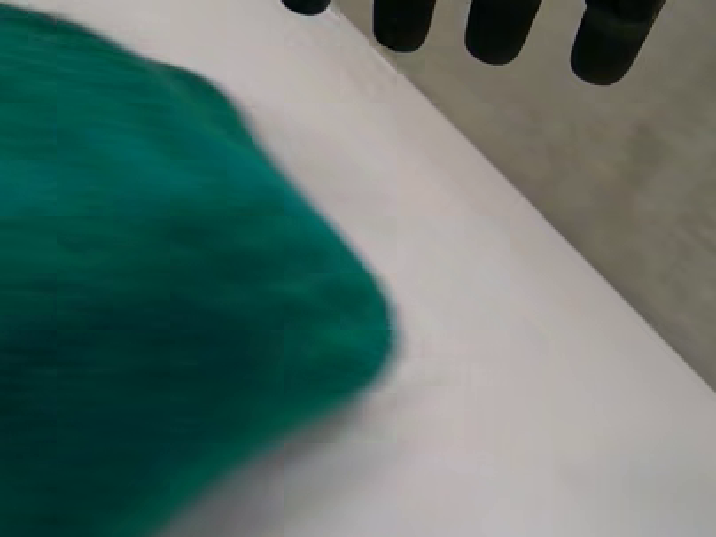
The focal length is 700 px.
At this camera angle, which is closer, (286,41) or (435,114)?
(286,41)

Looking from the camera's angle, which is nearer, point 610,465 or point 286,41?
point 610,465

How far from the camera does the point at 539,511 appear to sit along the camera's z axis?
317 mm

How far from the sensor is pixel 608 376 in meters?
0.50

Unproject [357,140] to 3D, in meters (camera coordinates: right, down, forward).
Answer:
(-0.002, -0.094, 0.526)

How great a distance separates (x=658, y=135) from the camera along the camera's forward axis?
66.3 centimetres

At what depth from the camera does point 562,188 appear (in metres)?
0.71

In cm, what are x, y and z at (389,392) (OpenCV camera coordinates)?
(1.3, 5.5, 31.1)

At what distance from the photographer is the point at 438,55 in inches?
30.52

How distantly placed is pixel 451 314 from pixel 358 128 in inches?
8.07

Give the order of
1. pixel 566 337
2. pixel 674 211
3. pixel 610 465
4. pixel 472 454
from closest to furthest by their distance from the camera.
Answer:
pixel 472 454
pixel 610 465
pixel 566 337
pixel 674 211

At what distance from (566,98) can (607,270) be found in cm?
17.0

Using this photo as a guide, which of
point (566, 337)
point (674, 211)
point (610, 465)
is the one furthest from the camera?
point (674, 211)

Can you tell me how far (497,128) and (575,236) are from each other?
5.39 inches

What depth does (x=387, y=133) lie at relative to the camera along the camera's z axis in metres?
0.59

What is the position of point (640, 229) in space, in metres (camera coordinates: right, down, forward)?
(0.258, -0.035, 0.676)

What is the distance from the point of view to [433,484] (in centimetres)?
28.3

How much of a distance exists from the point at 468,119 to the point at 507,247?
23.8cm

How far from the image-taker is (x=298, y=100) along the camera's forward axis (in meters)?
0.51

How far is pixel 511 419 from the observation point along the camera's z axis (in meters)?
0.36

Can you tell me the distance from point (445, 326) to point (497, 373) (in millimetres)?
37

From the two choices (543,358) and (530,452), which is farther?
(543,358)

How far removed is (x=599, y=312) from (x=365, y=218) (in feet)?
0.87
